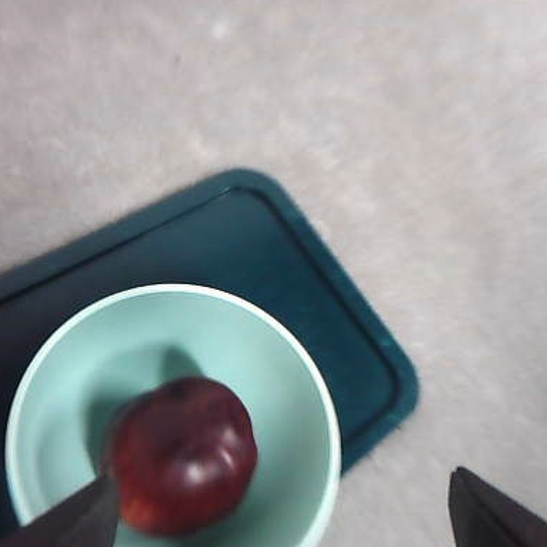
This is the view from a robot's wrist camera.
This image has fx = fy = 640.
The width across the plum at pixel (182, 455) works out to 5 cm.
